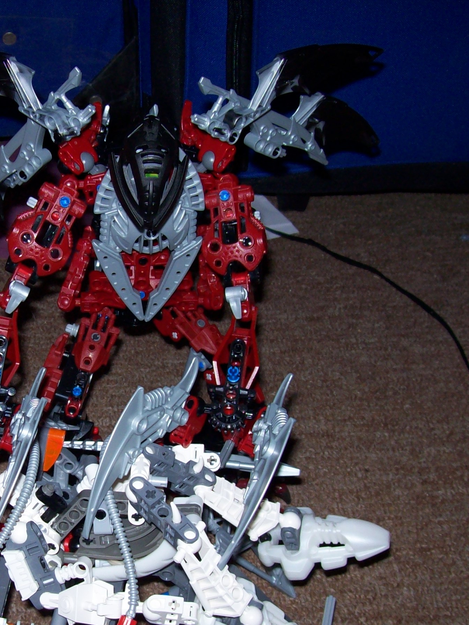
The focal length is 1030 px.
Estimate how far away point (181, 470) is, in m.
0.518
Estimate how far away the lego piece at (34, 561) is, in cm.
46.8
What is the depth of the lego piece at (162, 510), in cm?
47.3
